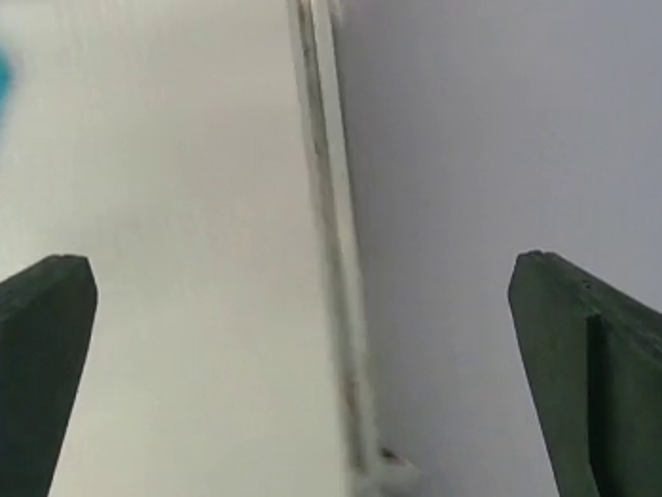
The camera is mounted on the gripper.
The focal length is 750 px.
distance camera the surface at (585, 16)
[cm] about 27.9 cm
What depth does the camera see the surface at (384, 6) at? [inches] about 14.3 in
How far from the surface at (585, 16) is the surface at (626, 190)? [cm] about 7.0 cm
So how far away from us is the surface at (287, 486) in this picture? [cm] about 37.8 cm
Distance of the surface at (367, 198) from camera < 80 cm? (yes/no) yes
